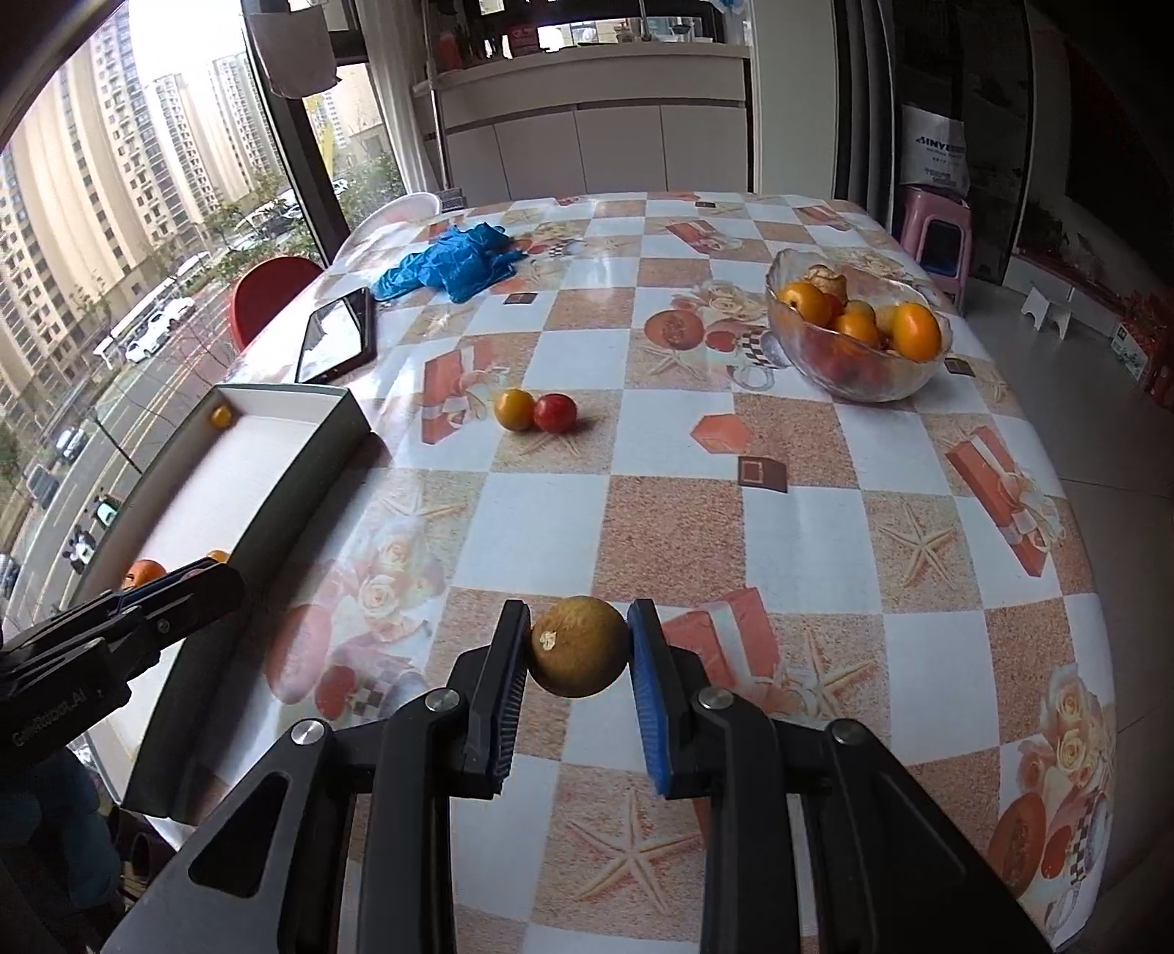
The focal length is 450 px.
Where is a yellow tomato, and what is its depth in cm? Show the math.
Location: (514, 409)
Edge pixels: (512, 431), (515, 387)
Size in the image = √((515 − 512)² + (431 − 387)²) = 44 px
Real size ≈ 2.4 cm
Distance from the camera = focal length × real size ÷ size in the image = 450 × 2.4 ÷ 44 = 24.5 cm
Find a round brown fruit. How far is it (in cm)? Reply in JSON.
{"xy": [578, 646], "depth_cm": 10.3}
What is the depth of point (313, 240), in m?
1.085
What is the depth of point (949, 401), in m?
0.214
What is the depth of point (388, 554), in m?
0.208
